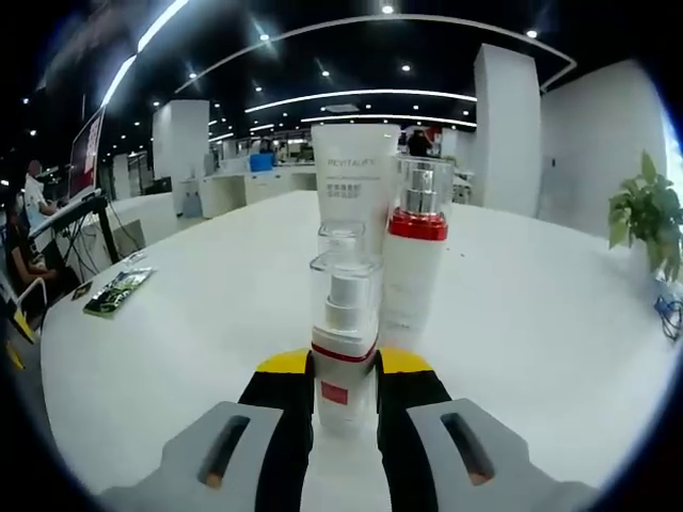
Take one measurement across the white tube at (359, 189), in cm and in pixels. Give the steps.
Real size: about 4.8 cm
Endpoints: (318, 189), (390, 189)
Size in pixels = 390 - 318 = 72 px
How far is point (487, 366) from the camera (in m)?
0.16
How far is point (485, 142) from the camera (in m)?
1.94
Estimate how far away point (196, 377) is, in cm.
14.5
